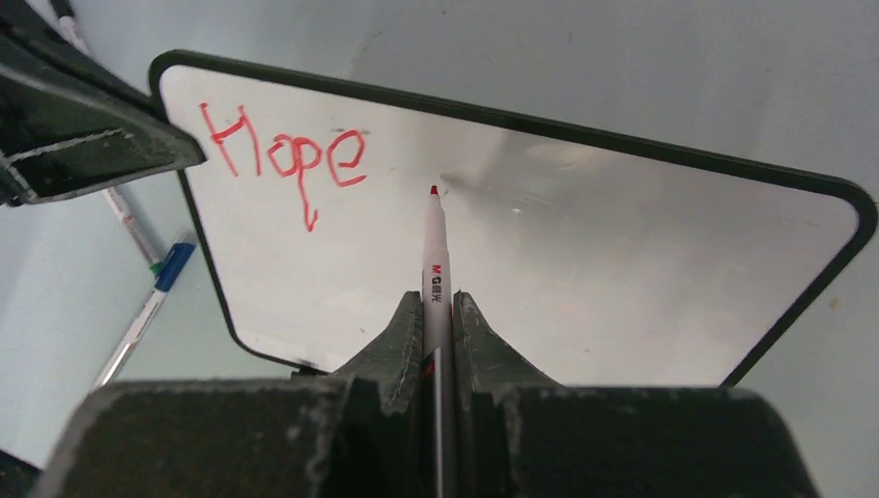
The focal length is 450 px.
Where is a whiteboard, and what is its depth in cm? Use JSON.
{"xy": [645, 253], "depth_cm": 19.3}
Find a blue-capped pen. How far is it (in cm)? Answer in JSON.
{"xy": [181, 249], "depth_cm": 35.3}
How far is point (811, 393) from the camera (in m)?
0.305
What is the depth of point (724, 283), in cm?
19.1
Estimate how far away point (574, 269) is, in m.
0.208
